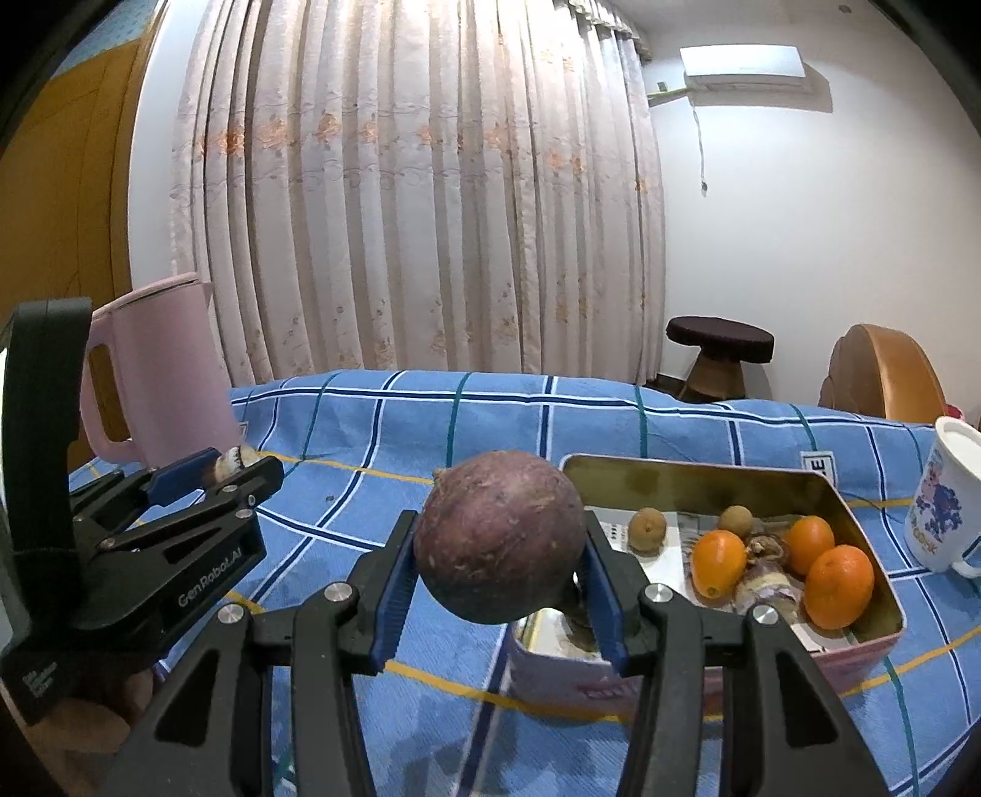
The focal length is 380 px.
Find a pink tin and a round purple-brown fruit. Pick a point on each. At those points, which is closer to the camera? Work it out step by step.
Pink tin: pixel (598, 689), depth ≈ 11.4 cm
Round purple-brown fruit: pixel (500, 536), depth ≈ 8.0 cm
Comparison: 8.0 < 11.4
Answer: round purple-brown fruit
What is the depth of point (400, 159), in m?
0.949
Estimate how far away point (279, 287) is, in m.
0.826
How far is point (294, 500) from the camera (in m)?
0.280
